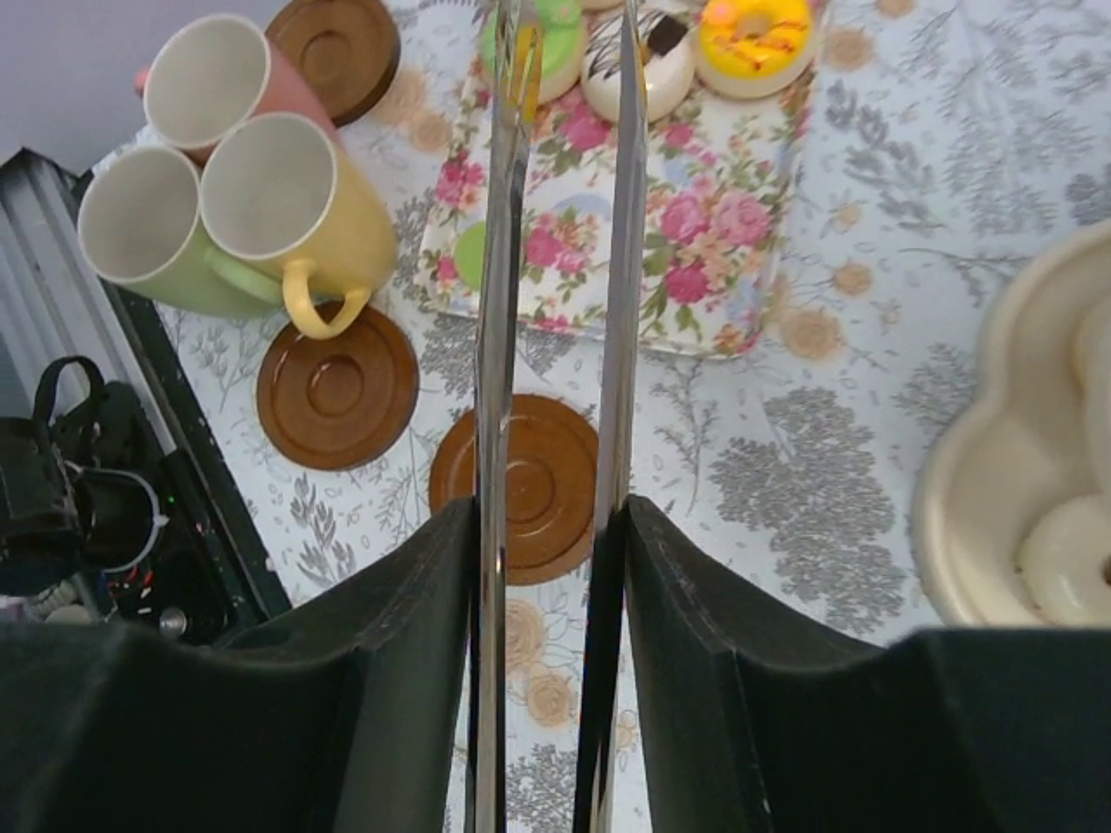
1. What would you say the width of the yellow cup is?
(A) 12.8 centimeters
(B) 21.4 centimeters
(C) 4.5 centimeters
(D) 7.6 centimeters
D
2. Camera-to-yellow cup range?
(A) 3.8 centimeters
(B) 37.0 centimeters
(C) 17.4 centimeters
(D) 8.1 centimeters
B
